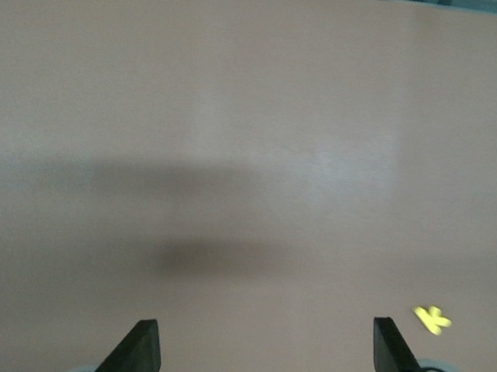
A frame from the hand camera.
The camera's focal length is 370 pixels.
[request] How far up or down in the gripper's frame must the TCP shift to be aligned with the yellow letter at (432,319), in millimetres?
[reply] 95 mm down
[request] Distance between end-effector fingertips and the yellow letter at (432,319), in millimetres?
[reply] 268 mm
